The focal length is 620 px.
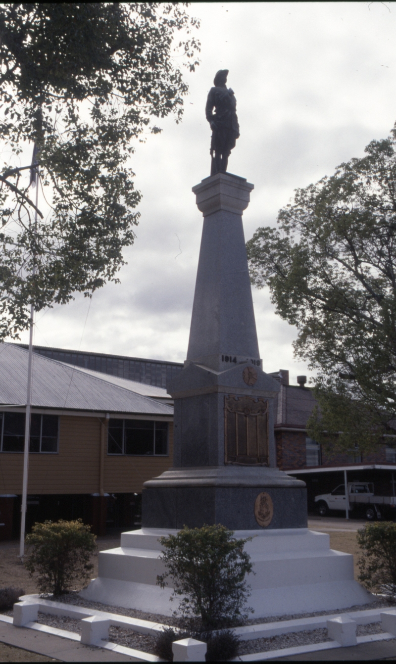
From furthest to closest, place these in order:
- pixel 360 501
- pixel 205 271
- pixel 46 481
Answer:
pixel 360 501, pixel 46 481, pixel 205 271

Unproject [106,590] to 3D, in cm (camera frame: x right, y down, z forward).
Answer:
(-138, 387, 936)

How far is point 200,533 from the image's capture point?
712 centimetres

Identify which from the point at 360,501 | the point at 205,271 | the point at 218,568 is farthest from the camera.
the point at 360,501

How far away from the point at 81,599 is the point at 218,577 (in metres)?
3.60

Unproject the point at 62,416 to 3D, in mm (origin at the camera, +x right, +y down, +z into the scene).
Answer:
(-4934, 3082, 22641)

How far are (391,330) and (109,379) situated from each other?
15049mm

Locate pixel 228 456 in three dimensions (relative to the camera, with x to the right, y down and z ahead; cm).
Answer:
(47, 193, 969)

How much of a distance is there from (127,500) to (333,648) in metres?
18.6

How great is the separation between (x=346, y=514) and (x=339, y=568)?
832 inches

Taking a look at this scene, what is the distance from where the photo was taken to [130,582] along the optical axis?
358 inches

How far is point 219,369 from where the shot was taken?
10.0 metres

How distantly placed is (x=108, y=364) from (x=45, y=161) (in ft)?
110

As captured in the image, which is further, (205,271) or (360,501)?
(360,501)

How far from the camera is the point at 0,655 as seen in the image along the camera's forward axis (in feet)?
22.2

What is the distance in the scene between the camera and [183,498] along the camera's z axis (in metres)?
9.57

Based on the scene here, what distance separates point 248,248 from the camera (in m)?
21.5

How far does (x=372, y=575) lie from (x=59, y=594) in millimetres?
5790

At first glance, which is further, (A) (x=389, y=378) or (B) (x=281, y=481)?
(A) (x=389, y=378)

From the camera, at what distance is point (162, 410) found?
2486 cm

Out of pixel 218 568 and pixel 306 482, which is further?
pixel 306 482

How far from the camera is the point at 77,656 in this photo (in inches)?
261

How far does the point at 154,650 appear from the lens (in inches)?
261
